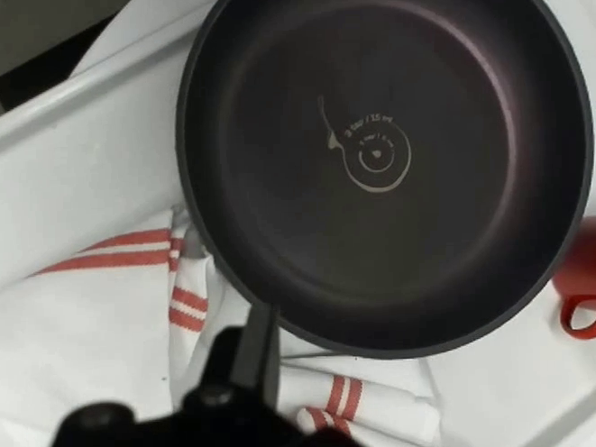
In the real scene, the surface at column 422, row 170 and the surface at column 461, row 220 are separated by 2 inches, point to point.
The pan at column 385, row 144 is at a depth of 20 inches.
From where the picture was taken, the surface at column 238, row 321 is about 19 inches away.
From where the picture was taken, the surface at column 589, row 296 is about 19 inches away.
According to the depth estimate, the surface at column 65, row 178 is 19 inches from the camera.
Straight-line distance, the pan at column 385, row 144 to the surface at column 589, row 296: 8 inches.
